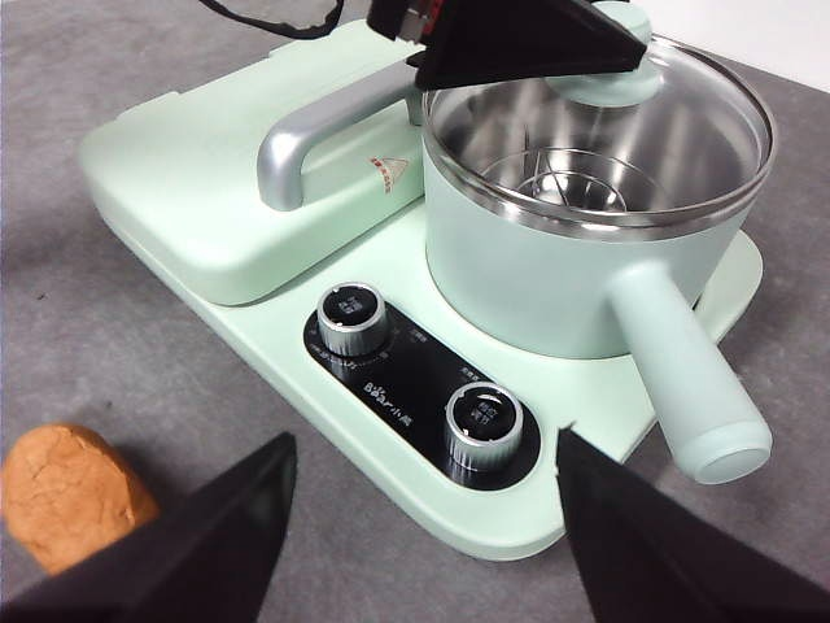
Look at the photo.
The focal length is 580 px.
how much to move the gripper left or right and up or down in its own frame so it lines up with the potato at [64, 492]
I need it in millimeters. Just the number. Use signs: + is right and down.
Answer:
(-158, +94)
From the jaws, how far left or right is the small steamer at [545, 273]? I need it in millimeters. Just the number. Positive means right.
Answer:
+51
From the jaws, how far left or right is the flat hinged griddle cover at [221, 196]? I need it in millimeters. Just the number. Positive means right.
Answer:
-111
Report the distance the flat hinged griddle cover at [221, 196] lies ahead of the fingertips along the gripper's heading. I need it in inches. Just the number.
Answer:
8.5
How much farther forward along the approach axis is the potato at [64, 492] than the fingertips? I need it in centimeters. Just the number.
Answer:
10.5
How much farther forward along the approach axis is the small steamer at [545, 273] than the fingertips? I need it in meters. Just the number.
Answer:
0.134
